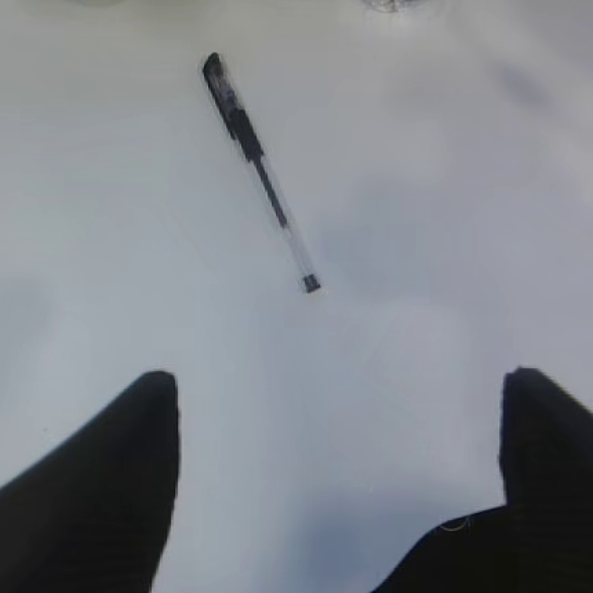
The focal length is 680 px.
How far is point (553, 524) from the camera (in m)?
0.097
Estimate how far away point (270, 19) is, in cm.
41.4
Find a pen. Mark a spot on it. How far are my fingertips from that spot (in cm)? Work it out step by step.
Where the fingertips would meet: pixel (341, 418), depth: about 12.0 cm
Pen: pixel (237, 123), depth: about 38.8 cm
Ahead = object depth - fingertip depth = 38.8 - 12.0 = 26.8 cm
Right of the fingertips: about -5.4 cm
Down from the fingertips: about -9.8 cm
Total distance = sqrt(ahead^2 + right^2 + down^2) = sqrt(26.8^2 + (-5.4)^2 + (-9.8)^2) = 29.0 cm
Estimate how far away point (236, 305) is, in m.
0.367
